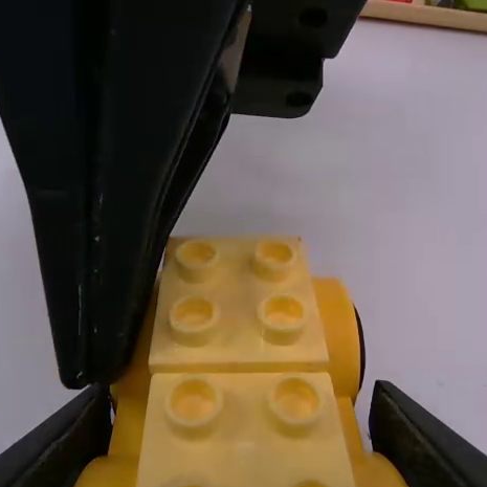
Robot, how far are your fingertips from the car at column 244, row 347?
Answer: I estimate 2.7 centimetres.
